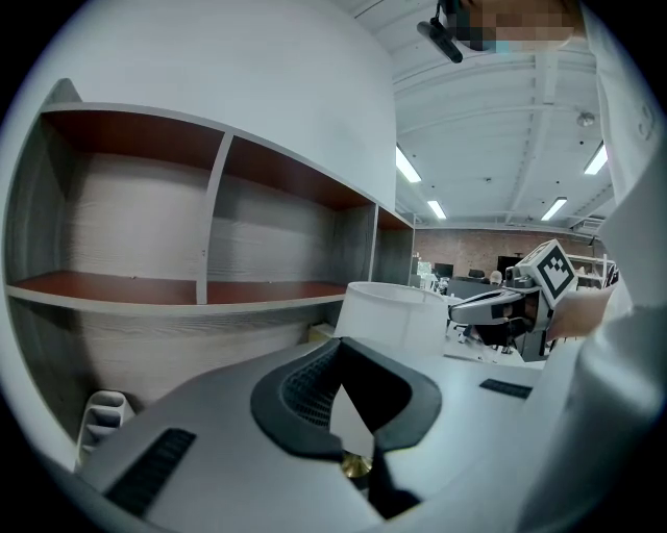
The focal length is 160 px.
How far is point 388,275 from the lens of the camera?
60.3cm

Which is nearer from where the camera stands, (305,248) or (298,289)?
(298,289)

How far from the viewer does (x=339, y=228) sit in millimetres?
437

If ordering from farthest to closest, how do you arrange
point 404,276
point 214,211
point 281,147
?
point 404,276 → point 214,211 → point 281,147

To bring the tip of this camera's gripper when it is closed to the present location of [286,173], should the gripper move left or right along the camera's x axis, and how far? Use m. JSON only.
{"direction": "left", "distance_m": 0.094}

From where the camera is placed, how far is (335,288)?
0.35 m

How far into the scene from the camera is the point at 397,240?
1.904 ft

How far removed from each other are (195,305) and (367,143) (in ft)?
2.20

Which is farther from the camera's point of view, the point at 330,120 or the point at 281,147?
the point at 330,120

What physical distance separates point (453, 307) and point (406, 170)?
7.659ft

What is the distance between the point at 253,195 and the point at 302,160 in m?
0.14

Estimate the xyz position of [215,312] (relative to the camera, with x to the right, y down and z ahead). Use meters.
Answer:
(-0.141, 0.057, 0.157)

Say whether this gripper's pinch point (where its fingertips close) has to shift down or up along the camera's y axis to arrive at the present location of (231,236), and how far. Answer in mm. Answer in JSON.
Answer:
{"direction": "up", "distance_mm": 109}

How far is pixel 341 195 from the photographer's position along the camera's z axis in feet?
1.10

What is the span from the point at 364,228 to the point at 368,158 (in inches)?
13.05

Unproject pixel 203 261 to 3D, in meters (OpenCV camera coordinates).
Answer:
(-0.150, -0.003, 0.151)

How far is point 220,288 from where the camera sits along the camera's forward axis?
0.22m

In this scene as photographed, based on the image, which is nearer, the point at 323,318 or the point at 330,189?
the point at 330,189

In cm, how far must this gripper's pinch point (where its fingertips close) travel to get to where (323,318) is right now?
36.1

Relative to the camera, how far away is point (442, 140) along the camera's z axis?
1.57 metres

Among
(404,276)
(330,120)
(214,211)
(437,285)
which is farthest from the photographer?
(437,285)

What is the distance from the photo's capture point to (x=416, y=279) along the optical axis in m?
2.40

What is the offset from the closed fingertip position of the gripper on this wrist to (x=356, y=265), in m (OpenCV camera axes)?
(0.047, -0.050, 0.274)

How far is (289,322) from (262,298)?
0.635 feet

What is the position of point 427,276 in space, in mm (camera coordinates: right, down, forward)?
(1526, 192, 2362)

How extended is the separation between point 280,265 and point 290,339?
0.20 metres

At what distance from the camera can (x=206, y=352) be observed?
0.25m
